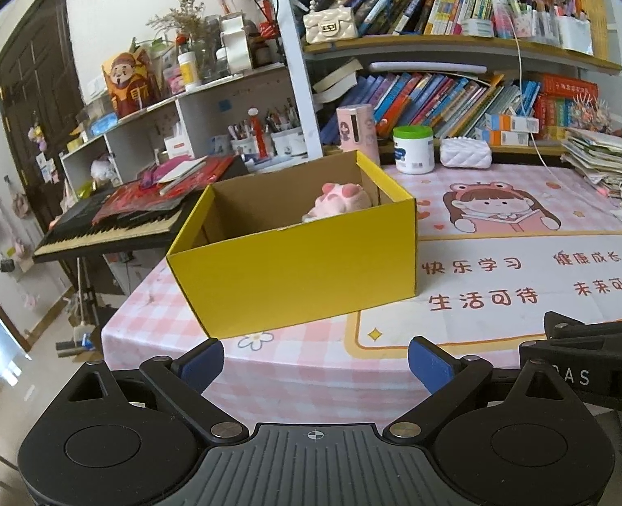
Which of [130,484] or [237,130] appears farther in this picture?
[237,130]

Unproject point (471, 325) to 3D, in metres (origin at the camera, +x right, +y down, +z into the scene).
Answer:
(0.163, 0.073, 0.273)

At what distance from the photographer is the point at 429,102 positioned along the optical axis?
0.699m

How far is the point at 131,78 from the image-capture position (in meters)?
0.763

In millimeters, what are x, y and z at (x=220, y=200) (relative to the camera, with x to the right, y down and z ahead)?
(-142, -83, 458)

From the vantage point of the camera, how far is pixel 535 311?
26.3 centimetres

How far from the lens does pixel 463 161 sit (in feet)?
2.027

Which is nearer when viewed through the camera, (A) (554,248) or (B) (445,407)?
(B) (445,407)

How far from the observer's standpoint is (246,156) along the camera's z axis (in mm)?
949

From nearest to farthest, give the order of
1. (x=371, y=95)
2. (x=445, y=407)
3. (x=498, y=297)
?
1. (x=445, y=407)
2. (x=498, y=297)
3. (x=371, y=95)

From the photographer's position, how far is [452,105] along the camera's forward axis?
684 mm

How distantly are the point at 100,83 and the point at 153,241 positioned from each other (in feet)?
3.584

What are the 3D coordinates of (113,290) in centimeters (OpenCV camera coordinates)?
(-142.3, 25.3, 185.4)

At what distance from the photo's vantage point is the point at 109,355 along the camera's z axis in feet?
1.305

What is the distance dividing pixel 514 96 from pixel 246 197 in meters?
0.753

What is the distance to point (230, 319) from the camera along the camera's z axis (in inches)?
12.25

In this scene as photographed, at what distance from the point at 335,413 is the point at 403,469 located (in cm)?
30.3

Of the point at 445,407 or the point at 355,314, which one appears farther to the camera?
the point at 355,314

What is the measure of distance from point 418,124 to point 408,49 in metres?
0.220

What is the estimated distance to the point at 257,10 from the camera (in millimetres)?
679

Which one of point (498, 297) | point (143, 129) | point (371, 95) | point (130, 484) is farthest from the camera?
point (143, 129)

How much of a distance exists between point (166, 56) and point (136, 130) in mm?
344

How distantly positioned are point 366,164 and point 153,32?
1.131m
